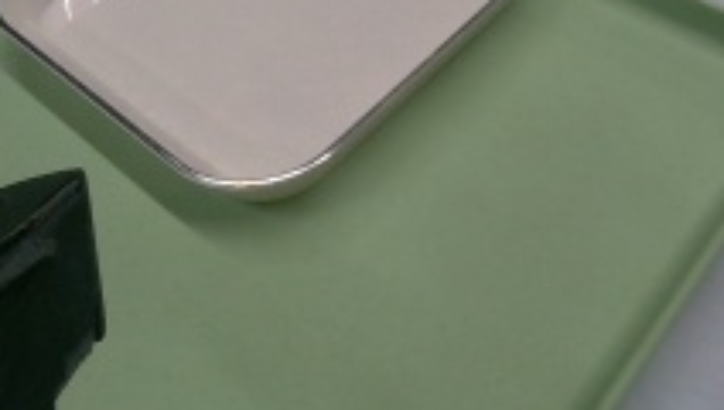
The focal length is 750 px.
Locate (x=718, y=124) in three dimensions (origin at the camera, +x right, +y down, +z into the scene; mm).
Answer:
(105, -24, 212)

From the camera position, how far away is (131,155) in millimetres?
236

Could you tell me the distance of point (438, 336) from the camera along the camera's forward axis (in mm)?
189

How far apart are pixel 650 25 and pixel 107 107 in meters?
0.17

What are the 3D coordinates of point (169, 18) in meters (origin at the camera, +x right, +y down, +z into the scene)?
(-0.070, -0.068, 0.268)

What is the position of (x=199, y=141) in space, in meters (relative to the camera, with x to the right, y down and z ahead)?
(-0.050, -0.020, 0.234)

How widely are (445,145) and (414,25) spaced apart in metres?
0.05

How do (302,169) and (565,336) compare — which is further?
(302,169)

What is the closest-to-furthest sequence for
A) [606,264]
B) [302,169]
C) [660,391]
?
[660,391], [606,264], [302,169]

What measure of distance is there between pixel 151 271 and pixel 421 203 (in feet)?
0.25

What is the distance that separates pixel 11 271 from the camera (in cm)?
7.2

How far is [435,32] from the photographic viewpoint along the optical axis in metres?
0.25

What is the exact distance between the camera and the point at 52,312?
0.08 metres

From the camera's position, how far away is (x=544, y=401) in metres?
0.18

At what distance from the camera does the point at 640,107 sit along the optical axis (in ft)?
0.72

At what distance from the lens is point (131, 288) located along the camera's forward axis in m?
0.21

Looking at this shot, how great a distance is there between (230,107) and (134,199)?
0.04 metres

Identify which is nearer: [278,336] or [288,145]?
[278,336]

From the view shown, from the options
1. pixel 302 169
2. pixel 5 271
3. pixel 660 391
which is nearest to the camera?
pixel 5 271

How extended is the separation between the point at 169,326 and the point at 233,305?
0.02 meters

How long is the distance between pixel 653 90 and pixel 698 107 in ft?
0.05

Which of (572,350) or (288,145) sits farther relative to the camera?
(288,145)

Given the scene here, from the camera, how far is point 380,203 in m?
0.21
